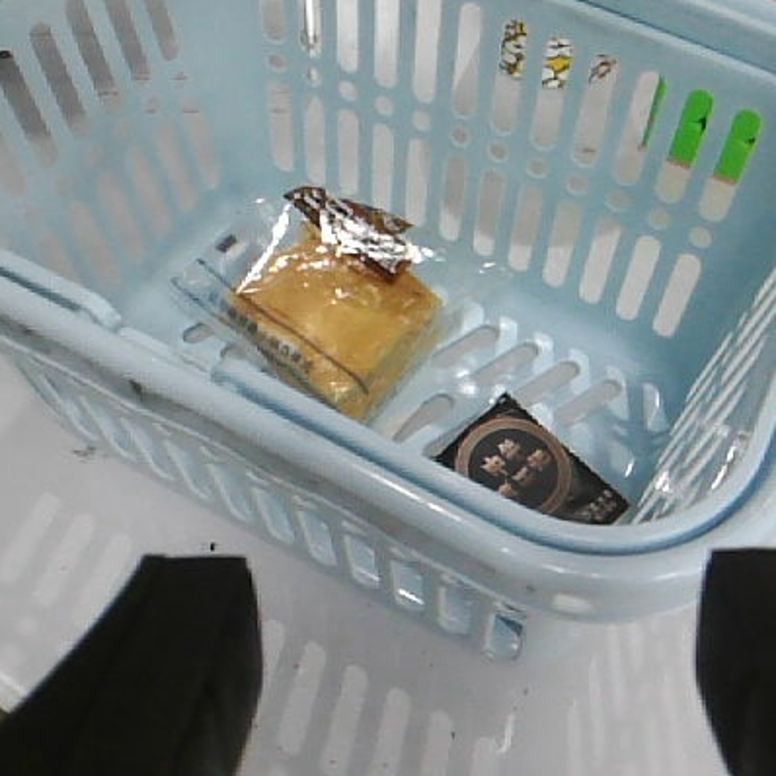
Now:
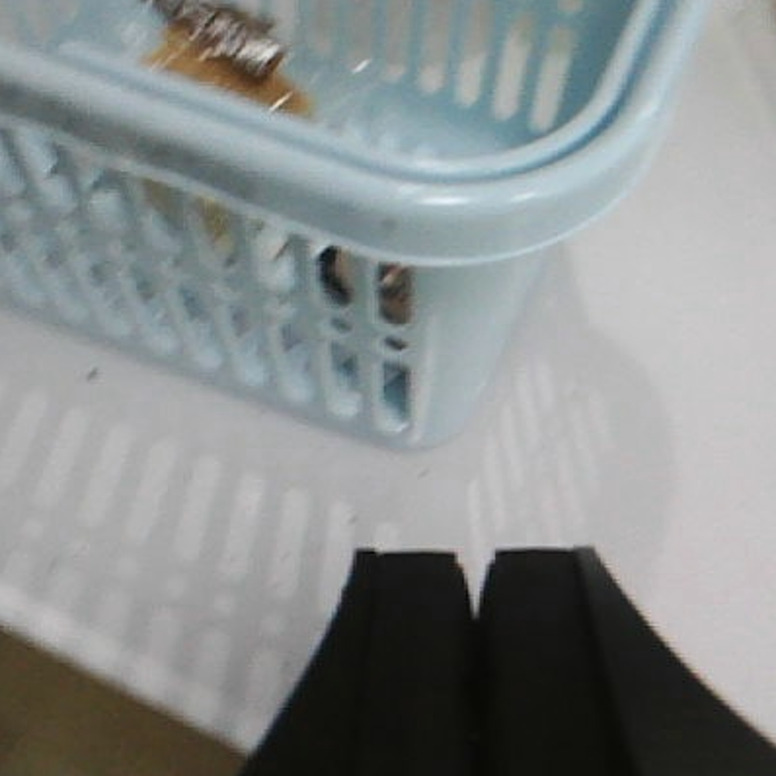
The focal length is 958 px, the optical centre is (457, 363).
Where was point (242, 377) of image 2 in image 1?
[357, 577]
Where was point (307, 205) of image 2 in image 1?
[450, 555]
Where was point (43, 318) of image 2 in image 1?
[172, 486]
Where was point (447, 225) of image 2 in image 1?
[595, 596]
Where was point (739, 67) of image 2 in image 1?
out of view
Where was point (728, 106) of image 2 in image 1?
out of view
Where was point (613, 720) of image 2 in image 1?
on the gripper
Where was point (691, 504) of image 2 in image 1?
out of view
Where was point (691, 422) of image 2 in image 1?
out of view
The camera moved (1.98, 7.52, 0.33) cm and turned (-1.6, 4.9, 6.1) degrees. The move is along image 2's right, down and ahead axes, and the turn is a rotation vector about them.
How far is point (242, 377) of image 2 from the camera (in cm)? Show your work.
Match in image 1: (357, 577)
Lens distortion: small
Without the rotation = (357, 577) rotated by (1.6, -4.9, -6.1) degrees = (296, 565)
Disparity in y = 565 - 377 = 188 px
Pixels from centre = 565 - 363 = 202 px
Depth = (focal length · move down - pixels from centre · move ahead) / disparity = (958 · 7.52 - 202 · 0.33) / 188 = (7204.16 - 66.66) / 188 = 7137.5 / 188 = 38.0 cm
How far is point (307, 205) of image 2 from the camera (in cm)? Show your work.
Match in image 1: (450, 555)
Lens distortion: small
Without the rotation = (450, 555) rotated by (1.6, -4.9, -6.1) degrees = (387, 532)
Disparity in y = 532 - 205 = 327 px
Pixels from centre = 532 - 363 = 169 px
Depth = (focal length · move down - pixels from centre · move ahead) / disparity = (958 · 7.52 - 169 · 0.33) / 327 = (7204.16 - 55.77) / 327 = 7148.39 / 327 = 21.9 cm
